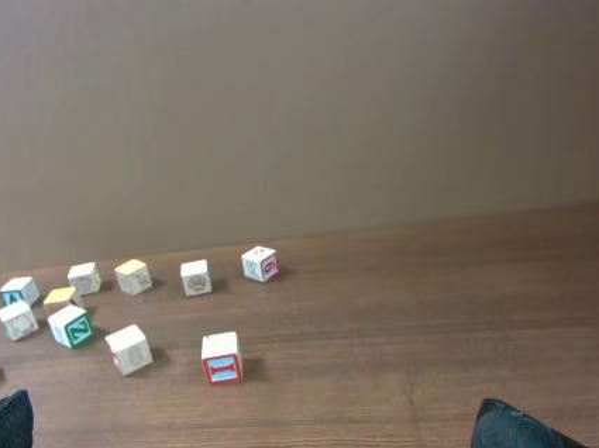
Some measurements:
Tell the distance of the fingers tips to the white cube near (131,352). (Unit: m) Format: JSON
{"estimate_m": 0.339}
